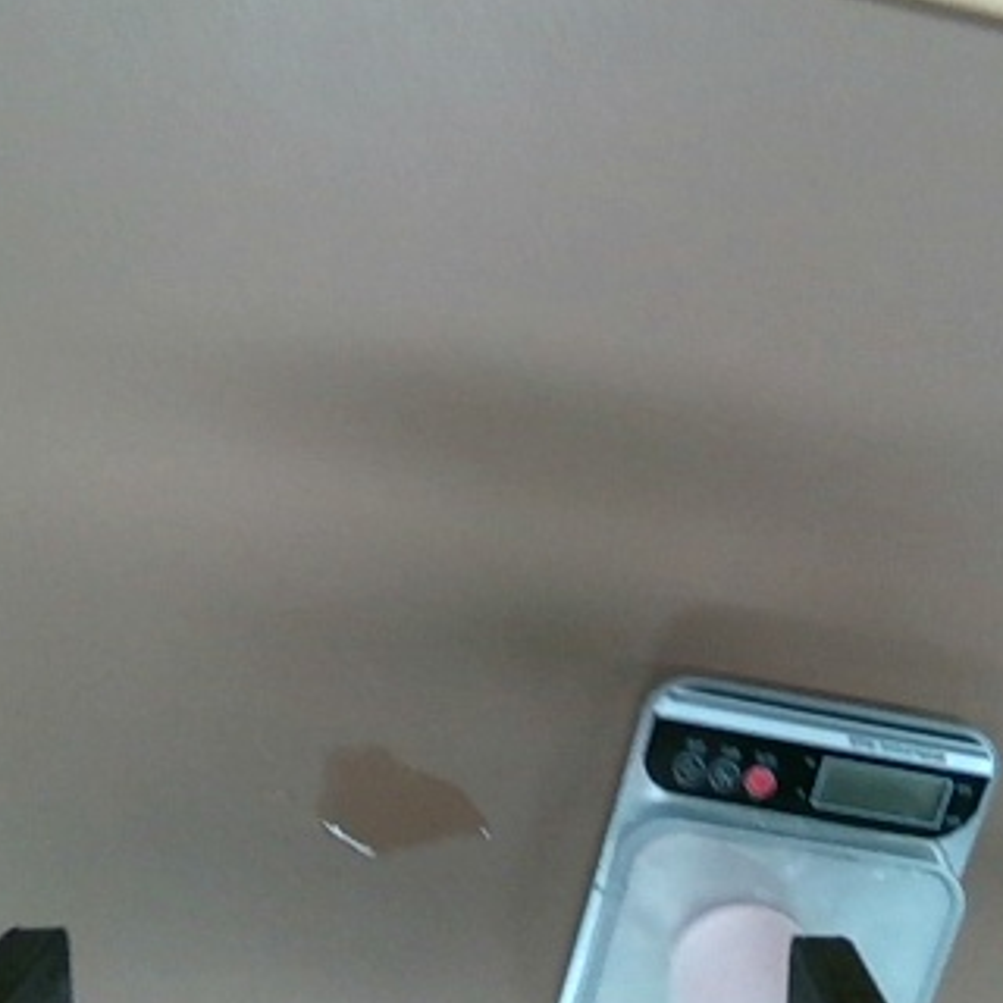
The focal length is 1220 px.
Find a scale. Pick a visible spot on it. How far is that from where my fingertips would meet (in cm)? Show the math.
Where the fingertips would meet: pixel (435, 962), depth ~ 16.4 cm
Scale: pixel (832, 816), depth ~ 48.2 cm
Forward = object depth - fingertip depth = 48.2 - 16.4 = 31.8 cm
Right of the fingertips ~ 13.8 cm
Down from the fingertips ~ 6.2 cm
Distance = sqrt(forward**2 + right**2 + down**2) = sqrt(31.8**2 + 13.8**2 + 6.2**2) = 35.2 cm
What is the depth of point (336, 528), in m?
0.461
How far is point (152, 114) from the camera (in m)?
0.413
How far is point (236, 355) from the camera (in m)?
0.439
